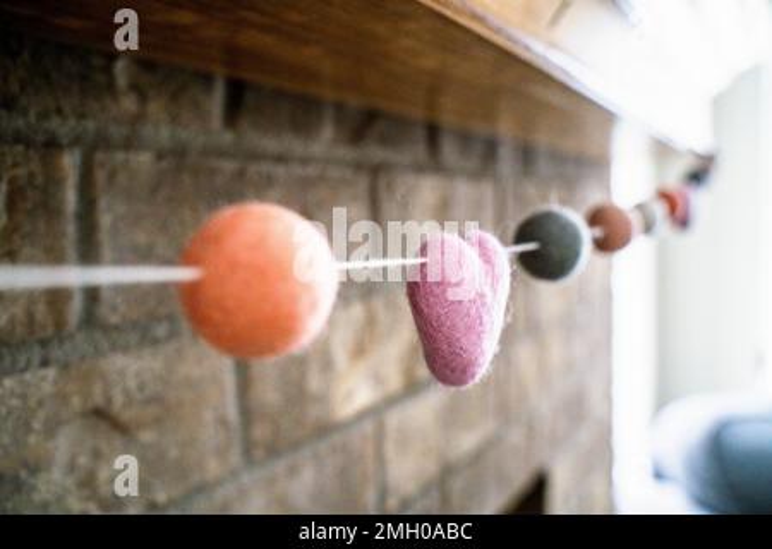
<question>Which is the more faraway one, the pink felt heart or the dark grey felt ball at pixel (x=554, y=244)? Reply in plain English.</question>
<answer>The dark grey felt ball is the more distant one.</answer>
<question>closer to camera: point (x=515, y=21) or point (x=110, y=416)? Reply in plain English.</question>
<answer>Point (x=515, y=21), I think.</answer>
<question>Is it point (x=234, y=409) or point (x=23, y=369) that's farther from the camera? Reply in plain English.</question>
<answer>Point (x=234, y=409) is the farther one.</answer>
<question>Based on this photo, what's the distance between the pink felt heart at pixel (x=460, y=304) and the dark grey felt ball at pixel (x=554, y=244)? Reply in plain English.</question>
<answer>It's about 6.8 cm.</answer>
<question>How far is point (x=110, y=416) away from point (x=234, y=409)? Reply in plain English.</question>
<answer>Approximately 5.9 cm.</answer>
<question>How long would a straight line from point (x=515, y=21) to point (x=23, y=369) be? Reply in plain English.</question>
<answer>Just about 15.8 cm.</answer>
